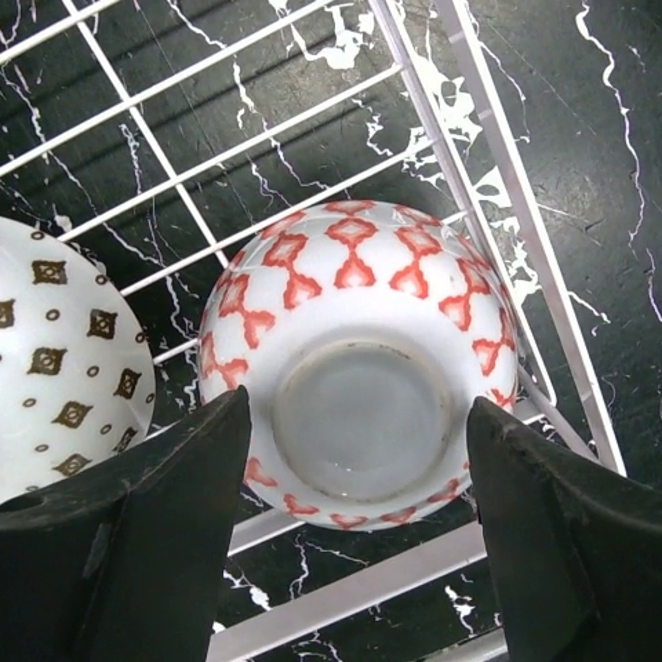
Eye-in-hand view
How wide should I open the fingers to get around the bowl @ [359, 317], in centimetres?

9.6

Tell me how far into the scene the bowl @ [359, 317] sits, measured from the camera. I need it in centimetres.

14.5

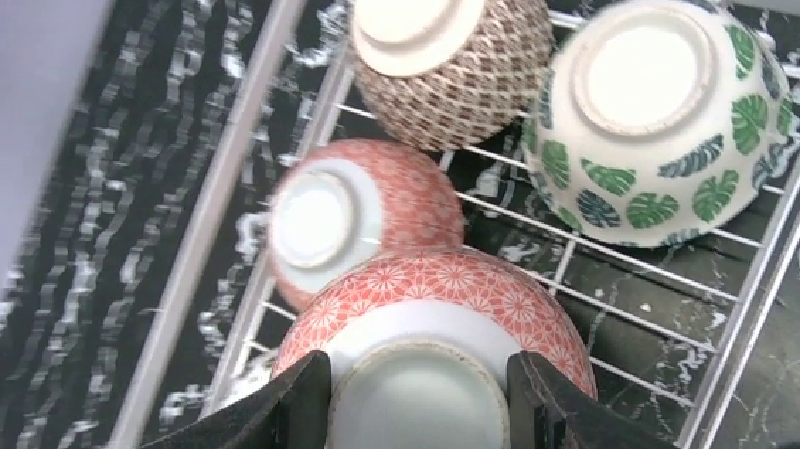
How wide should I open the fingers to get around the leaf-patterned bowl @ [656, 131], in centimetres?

10.9

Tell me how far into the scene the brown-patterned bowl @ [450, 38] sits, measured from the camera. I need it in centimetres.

25.9

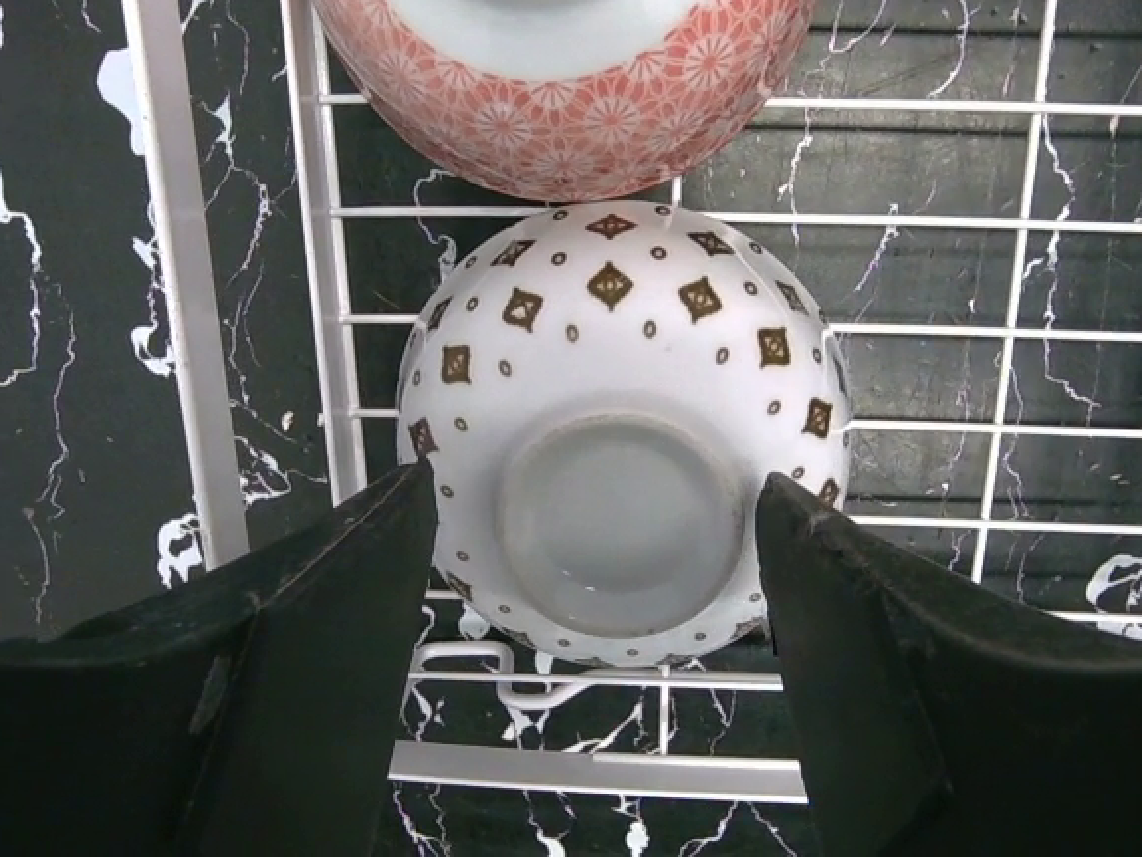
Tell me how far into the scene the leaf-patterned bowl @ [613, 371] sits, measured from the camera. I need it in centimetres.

15.0

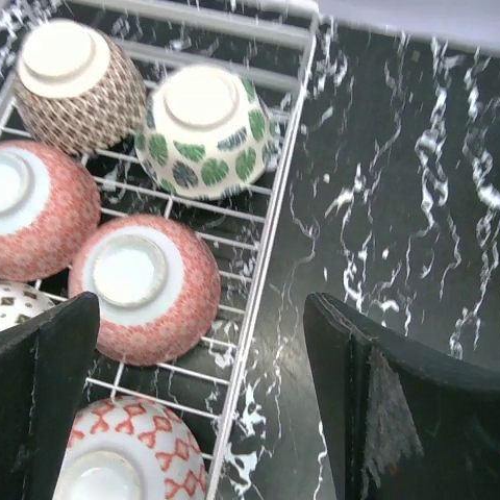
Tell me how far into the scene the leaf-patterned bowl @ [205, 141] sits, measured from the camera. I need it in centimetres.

30.7

